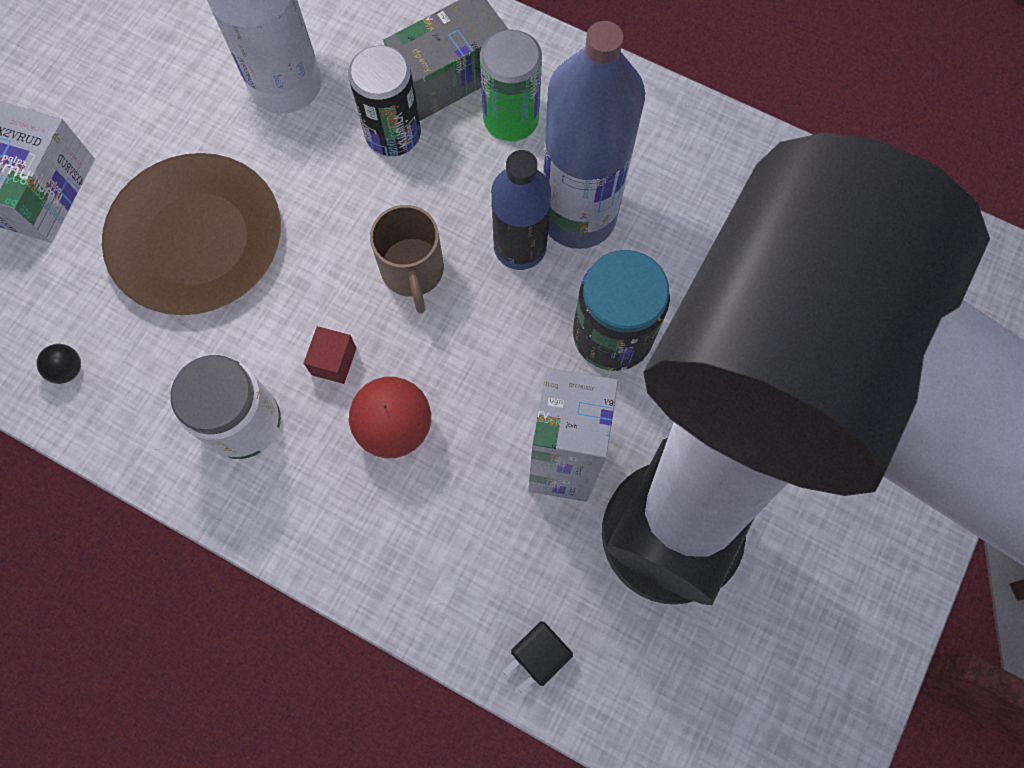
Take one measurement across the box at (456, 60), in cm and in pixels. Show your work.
True size: about 9.6 cm
Edges: (432, 14), (473, 91)
Apparent size = sqrt((473 - 432)^2 + (91 - 14)^2) = 87 px
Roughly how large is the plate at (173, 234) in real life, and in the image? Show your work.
True size: about 19.8 cm
Edges: (102, 234), (280, 234)
Apparent size = 280 - 102 = 178 px
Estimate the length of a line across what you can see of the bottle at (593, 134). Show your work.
True size: about 8.3 cm
Edges: (545, 131), (635, 137)
Apparent size = sqrt((635 - 545)^2 + (137 - 131)^2) = 90 px
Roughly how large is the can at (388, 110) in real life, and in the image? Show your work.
True size: about 12.7 cm
Edges: (372, 46), (399, 154)
Apparent size = sqrt((399 - 372)^2 + (154 - 46)^2) = 111 px
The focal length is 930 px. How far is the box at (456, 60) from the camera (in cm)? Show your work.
Depth = focal length * true size / apparent size = 930 * 9.6 / 87 = 102.6 cm
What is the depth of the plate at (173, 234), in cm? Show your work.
Depth = focal length * true size / apparent size = 930 * 19.8 / 178 = 103.4 cm
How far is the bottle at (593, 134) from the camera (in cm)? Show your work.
Depth = focal length * true size / apparent size = 930 * 8.3 / 90 = 85.8 cm
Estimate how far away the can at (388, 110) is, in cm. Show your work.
Depth = focal length * true size / apparent size = 930 * 12.7 / 111 = 106.4 cm
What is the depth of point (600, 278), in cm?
89.3
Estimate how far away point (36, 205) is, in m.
1.00
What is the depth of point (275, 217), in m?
1.03
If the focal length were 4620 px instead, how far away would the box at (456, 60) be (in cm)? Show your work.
Depth = focal length * true size / apparent size = 4620 * 9.6 / 87 = 509.8 cm
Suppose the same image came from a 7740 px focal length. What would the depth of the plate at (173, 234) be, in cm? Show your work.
Depth = focal length * true size / apparent size = 7740 * 19.8 / 178 = 861.0 cm
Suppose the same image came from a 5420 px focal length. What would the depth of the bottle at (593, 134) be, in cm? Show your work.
Depth = focal length * true size / apparent size = 5420 * 8.3 / 90 = 499.8 cm
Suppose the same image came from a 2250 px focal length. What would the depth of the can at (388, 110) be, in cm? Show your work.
Depth = focal length * true size / apparent size = 2250 * 12.7 / 111 = 257.4 cm
